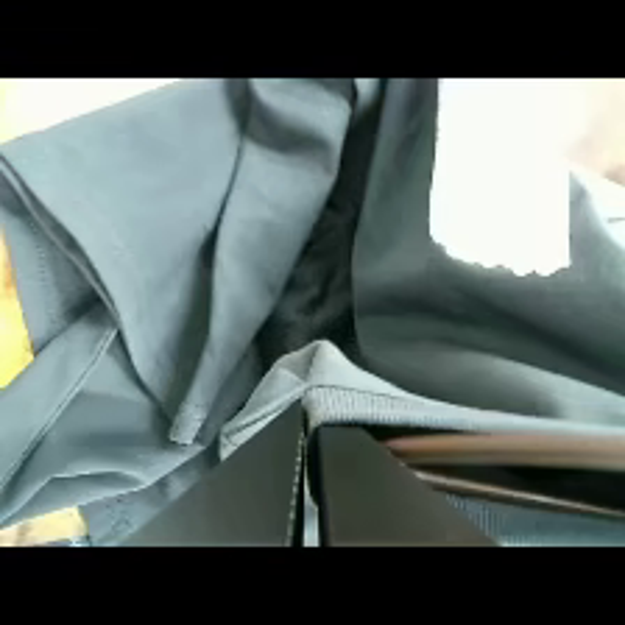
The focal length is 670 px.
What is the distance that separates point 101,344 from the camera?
0.289 meters

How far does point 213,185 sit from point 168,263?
4.3 cm

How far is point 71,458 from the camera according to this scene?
27.6 cm

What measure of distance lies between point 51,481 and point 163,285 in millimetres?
97

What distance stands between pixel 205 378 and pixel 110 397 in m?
0.043

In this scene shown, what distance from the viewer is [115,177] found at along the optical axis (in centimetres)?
28.1

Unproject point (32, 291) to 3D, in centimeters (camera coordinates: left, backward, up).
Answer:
(10.6, -27.4, 1.3)

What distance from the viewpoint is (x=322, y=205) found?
13.95 inches

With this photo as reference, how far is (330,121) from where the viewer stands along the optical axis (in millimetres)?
340

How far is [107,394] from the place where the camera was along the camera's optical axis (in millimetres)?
302

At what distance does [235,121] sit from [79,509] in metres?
0.197

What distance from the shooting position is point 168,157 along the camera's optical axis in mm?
296

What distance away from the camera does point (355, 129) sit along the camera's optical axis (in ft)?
1.161

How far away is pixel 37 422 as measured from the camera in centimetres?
27.3

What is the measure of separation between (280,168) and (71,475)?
0.573 ft

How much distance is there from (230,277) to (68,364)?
8.7 centimetres

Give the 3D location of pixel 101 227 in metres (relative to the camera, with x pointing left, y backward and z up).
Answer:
(0.078, -0.276, 0.040)

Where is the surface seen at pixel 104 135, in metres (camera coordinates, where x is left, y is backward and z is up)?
(0.077, -0.276, 0.077)
